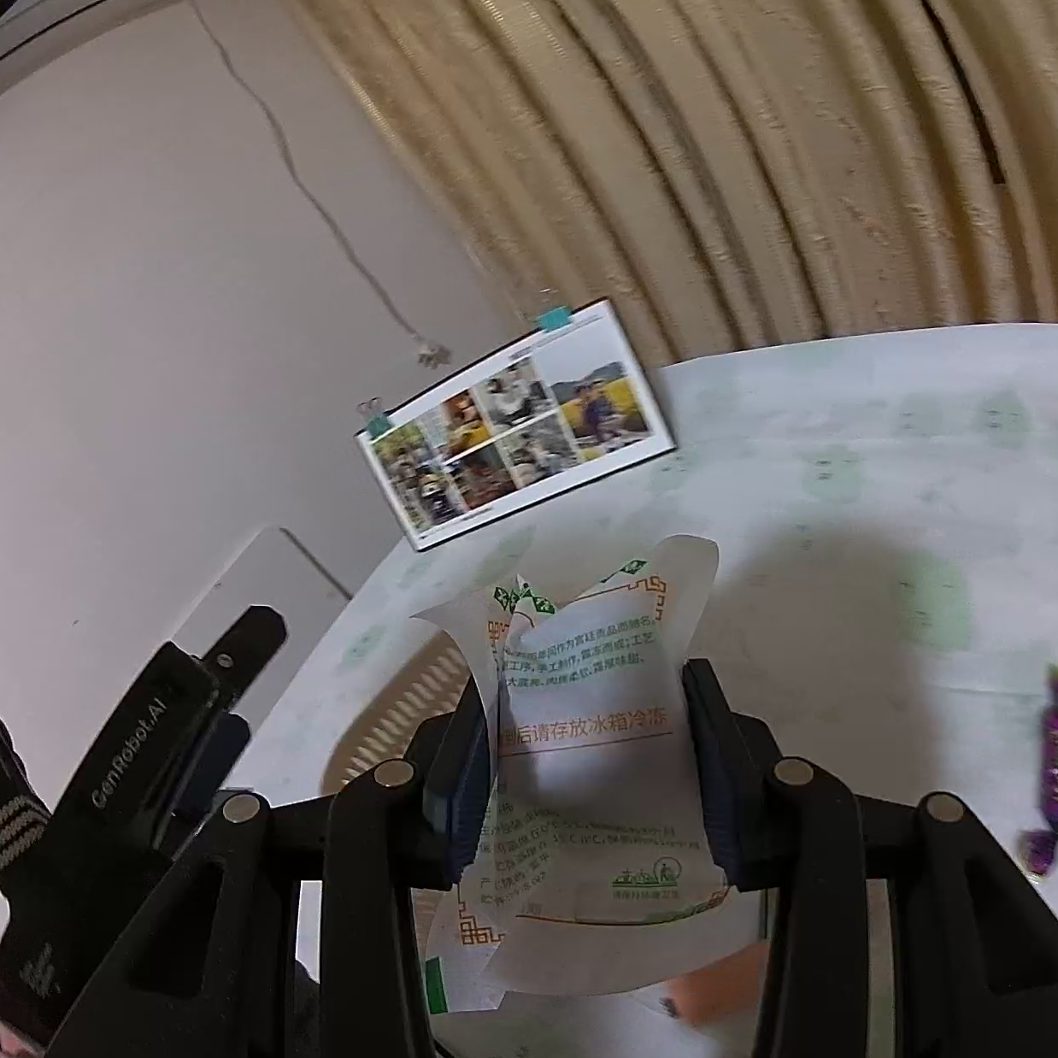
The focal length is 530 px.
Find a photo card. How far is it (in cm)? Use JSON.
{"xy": [509, 437], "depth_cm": 46.7}
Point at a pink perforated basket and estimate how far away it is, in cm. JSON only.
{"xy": [398, 711], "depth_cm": 26.4}
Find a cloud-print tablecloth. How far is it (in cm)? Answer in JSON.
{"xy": [979, 506], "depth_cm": 24.1}
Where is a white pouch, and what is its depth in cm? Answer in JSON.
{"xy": [595, 728], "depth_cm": 10.5}
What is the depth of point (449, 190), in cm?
93.4
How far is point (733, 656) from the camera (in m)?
0.264
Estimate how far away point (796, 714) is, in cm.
22.1
